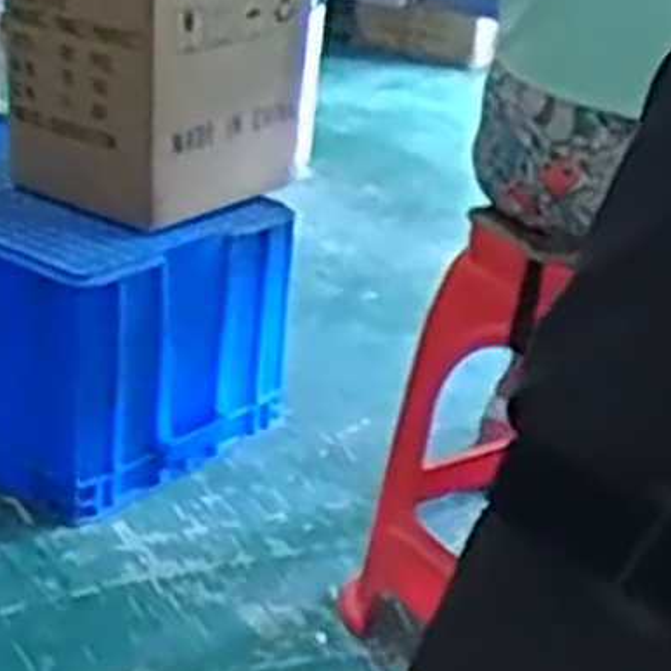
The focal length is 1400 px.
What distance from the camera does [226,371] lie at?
70.87 inches

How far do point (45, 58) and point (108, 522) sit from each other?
57.0 centimetres

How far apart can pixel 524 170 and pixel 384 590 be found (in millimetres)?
499

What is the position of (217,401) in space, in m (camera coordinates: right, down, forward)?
(-0.153, 0.086, 1.815)

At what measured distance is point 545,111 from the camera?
1.209m

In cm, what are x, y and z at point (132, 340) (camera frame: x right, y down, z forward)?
(-23.9, 0.6, 163.7)

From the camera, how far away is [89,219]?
170.9 cm

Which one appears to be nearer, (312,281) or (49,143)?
(49,143)

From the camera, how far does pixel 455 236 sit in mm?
2857

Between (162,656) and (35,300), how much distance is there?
47.4cm

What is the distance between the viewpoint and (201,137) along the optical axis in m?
1.666

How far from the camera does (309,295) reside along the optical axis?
240.2 centimetres

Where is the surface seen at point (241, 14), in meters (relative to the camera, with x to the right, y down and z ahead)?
(-0.111, -0.380, 1.668)

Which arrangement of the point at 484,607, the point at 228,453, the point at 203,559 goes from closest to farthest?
the point at 484,607
the point at 203,559
the point at 228,453

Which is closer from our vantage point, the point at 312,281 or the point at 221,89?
the point at 221,89

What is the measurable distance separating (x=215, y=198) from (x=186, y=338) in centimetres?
17.8

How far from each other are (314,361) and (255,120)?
45.9cm

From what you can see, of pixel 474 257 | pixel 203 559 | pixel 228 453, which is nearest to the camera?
pixel 474 257

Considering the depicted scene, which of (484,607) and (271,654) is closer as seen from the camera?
(484,607)

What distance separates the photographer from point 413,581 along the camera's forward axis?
1479 mm

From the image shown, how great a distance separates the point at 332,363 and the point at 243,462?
0.286 metres

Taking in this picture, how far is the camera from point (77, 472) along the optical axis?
1.662m

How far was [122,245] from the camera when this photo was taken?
161.7 cm
